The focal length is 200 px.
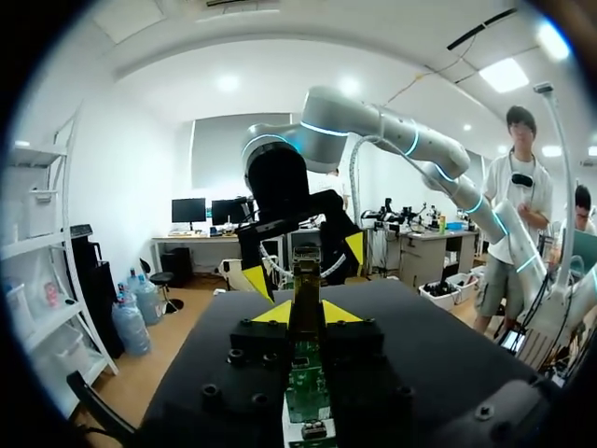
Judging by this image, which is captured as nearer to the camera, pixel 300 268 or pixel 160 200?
pixel 300 268

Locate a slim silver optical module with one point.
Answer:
(306, 254)

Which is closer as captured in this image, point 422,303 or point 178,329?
point 422,303

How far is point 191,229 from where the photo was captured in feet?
8.548

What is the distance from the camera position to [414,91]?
1.892 metres

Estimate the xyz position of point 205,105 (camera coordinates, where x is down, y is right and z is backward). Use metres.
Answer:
(-1.814, -1.496, -2.215)

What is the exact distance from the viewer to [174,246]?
2516 millimetres

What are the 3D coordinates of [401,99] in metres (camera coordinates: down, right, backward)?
(-1.864, 1.375, -2.145)

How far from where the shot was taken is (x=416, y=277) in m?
1.772

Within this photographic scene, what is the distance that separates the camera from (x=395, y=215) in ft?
6.873

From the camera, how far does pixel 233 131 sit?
106.12 inches

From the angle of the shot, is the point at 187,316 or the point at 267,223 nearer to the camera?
the point at 267,223

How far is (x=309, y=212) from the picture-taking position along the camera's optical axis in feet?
0.787

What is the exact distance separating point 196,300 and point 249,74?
2732 mm

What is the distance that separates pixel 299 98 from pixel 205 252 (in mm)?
2697

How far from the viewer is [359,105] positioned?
0.991ft

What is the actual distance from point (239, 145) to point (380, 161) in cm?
227.3

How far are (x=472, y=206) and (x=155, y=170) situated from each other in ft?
10.395
